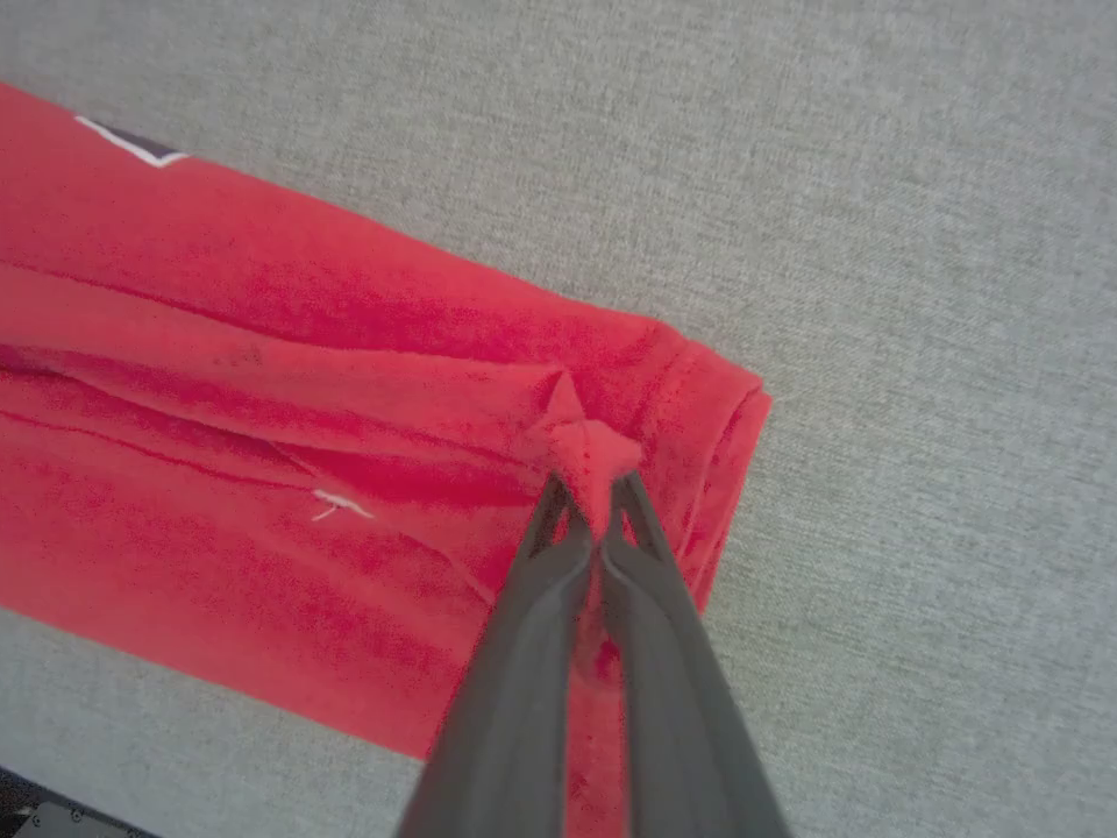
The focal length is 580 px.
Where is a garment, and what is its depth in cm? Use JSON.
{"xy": [176, 348], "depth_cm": 12.4}
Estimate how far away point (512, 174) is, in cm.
14.0
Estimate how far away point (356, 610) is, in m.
0.138
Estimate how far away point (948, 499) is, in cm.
13.0
